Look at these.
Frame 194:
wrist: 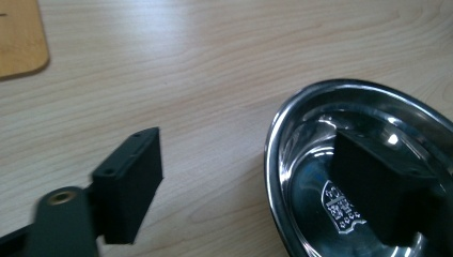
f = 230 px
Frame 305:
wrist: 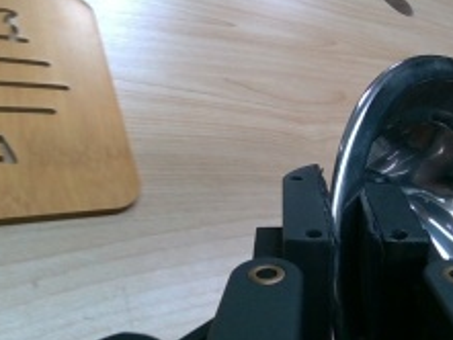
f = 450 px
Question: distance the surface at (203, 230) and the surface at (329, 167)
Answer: 10.1 cm

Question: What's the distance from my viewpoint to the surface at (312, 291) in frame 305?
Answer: 7.8 cm

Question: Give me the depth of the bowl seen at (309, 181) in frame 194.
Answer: 14.3 cm

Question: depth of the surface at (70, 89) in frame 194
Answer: 16.3 cm

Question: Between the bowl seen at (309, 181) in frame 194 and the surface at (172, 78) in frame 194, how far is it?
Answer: 12.5 cm

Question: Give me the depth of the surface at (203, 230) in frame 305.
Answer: 21.1 cm

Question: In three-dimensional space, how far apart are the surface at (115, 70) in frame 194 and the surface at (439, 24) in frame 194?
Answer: 39.9 cm

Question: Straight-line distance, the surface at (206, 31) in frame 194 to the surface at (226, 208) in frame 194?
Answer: 16.2 cm

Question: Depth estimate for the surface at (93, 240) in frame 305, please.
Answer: 18.9 cm

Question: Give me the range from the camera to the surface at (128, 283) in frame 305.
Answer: 18.3 cm

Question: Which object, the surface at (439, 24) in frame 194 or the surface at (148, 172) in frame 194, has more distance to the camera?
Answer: the surface at (439, 24) in frame 194

